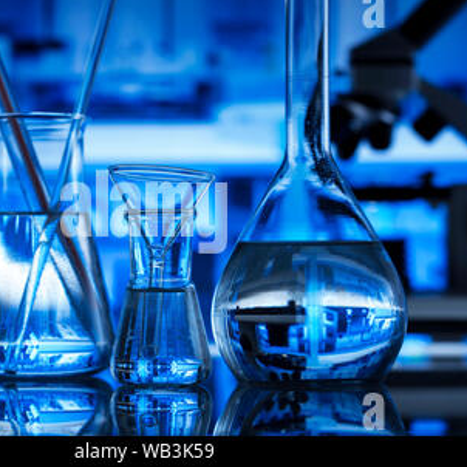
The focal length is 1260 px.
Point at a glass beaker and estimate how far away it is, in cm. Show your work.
Location: (57, 291)
Endpoints: (33, 115), (39, 374)
Span in pixels = sqrt((39 - 33)**2 + (374 - 115)**2) = 259 px
Real span ~ 14.0 cm
Depth = focal length * real span / span in pixels = 1260 * 14.0 / 259 = 68.1 cm
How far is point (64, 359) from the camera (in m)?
0.67
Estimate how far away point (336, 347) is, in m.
0.62
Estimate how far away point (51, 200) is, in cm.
69.2
